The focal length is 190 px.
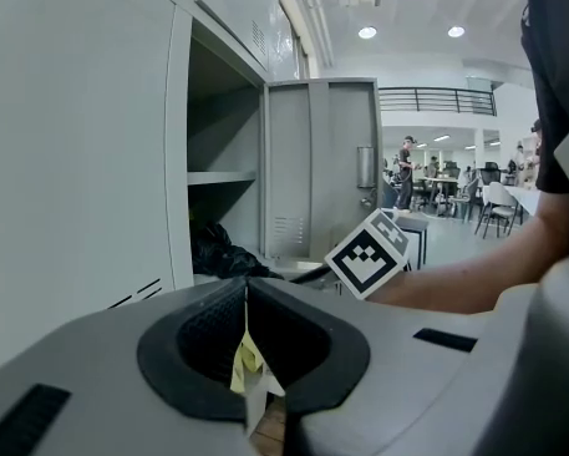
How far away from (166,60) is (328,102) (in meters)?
0.334

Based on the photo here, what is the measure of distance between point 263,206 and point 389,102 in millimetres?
5123

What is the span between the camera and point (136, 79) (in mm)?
99

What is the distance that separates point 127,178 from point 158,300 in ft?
0.386

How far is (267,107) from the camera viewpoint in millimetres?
367

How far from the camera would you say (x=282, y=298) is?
0.285 ft

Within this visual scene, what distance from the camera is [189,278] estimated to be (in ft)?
0.747

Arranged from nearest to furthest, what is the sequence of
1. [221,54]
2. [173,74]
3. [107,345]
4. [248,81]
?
[107,345] → [173,74] → [221,54] → [248,81]

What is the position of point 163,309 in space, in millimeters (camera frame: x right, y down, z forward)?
(-47, 35, 66)

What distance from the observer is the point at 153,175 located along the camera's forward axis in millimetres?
148

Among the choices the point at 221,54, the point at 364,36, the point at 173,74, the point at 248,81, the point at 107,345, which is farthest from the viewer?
the point at 364,36

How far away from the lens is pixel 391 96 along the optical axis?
3685 mm

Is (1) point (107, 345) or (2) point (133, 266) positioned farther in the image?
(2) point (133, 266)

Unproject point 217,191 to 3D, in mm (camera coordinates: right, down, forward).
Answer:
(-191, -103, 507)

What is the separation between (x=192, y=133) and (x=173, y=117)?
1.319 feet

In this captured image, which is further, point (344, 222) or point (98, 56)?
point (344, 222)

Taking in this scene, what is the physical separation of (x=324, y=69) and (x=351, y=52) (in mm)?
761

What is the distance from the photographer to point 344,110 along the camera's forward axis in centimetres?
36.0

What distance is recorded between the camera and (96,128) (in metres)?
0.082

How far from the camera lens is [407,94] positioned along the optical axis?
3.576 m

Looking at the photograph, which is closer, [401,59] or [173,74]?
[173,74]

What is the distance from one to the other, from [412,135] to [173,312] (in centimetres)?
533.9

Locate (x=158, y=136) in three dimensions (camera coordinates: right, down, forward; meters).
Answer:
(-0.121, -0.087, 0.143)
